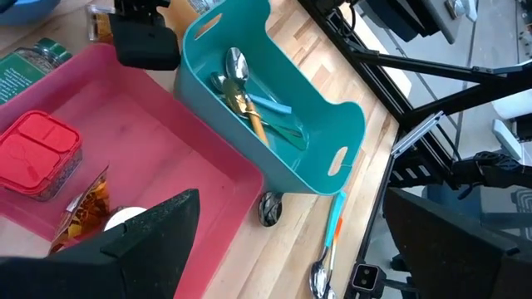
Quick one: lateral offset from the jaws to the red-lidded jar (centimetres)? Round it. Don't use digits. -> left by twenty centimetres
Estimate how far from the lens the red-lidded jar is. I need it in centimetres. Round it. Don't use digits. -> twenty-two centimetres
